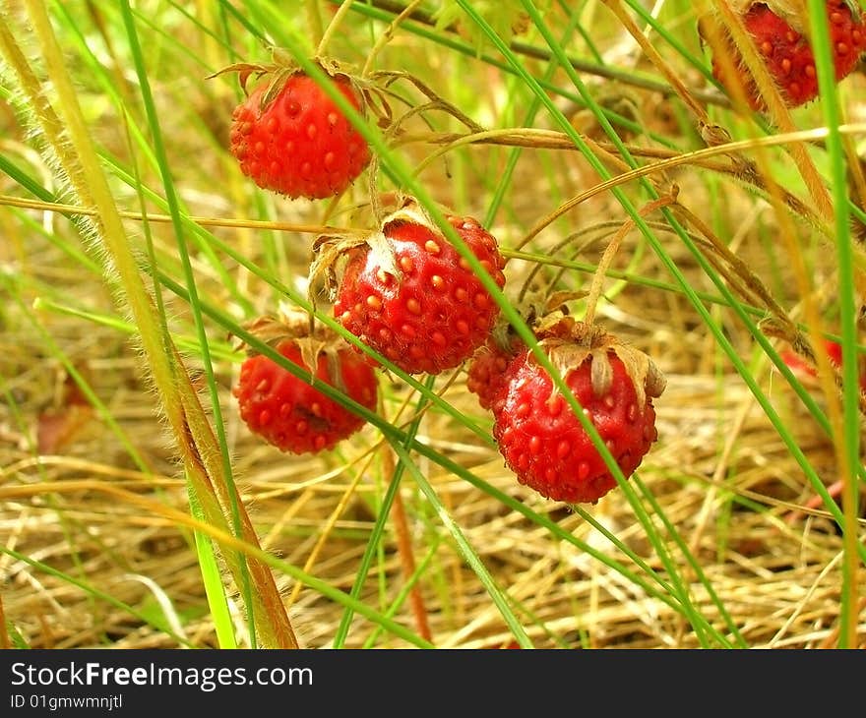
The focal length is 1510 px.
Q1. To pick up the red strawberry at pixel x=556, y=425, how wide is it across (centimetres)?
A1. Around 1.3 cm.

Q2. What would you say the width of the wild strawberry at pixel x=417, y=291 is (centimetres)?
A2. Around 1.5 cm.

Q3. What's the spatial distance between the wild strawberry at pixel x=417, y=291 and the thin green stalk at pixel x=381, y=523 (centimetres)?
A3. Around 2.6 cm.

